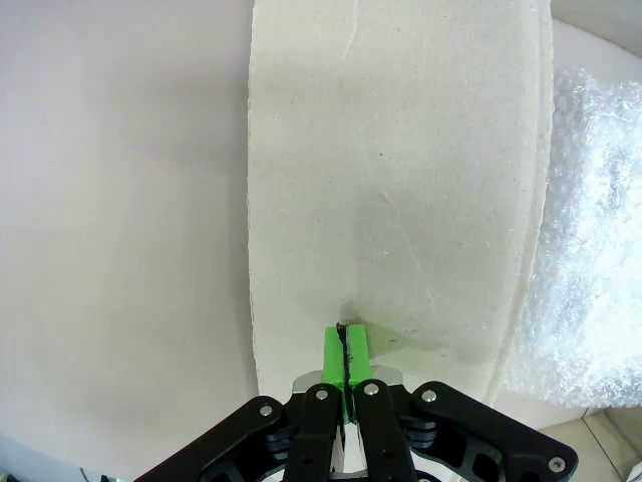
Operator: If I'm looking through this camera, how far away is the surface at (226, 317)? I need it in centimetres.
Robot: 22.4
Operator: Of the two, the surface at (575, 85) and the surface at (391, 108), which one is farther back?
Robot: surface at (575, 85)
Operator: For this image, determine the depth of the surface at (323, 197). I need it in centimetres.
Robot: 14.9
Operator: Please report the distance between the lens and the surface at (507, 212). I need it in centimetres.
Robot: 13.7
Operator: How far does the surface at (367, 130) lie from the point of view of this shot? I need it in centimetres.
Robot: 13.9
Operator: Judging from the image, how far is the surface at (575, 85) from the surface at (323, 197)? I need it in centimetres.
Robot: 19.0
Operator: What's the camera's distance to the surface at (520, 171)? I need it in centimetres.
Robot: 13.1
